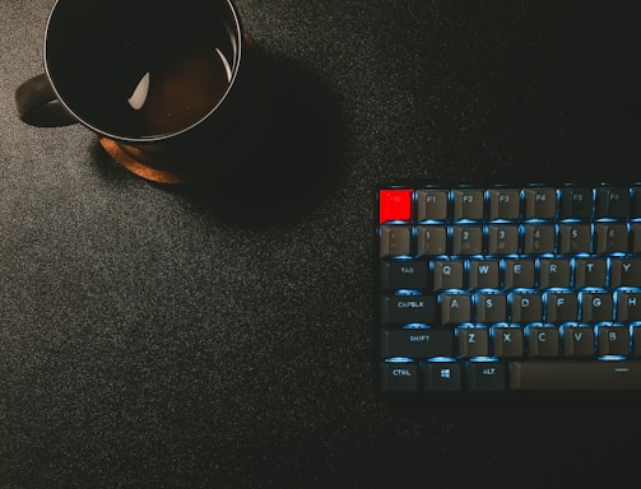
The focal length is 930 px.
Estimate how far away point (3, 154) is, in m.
0.516
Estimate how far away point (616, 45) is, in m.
0.509
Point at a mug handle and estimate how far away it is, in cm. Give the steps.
Location: (40, 105)
Edges: (18, 87), (68, 125)
Span in the image = sqrt((68 - 18)^2 + (125 - 87)^2) = 63 px
Real span ≈ 3.0 cm
Distance = focal length * real span / span in the image = 930 * 3.0 / 63 = 44.3 cm
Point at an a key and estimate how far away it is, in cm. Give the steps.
Location: (417, 341)
Edges: (381, 343), (453, 341)
Span in the image = sqrt((453 - 381)^2 + (343 - 341)^2) = 72 px
Real span ≈ 3.7 cm
Distance = focal length * real span / span in the image = 930 * 3.7 / 72 = 47.8 cm
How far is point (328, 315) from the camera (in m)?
0.504
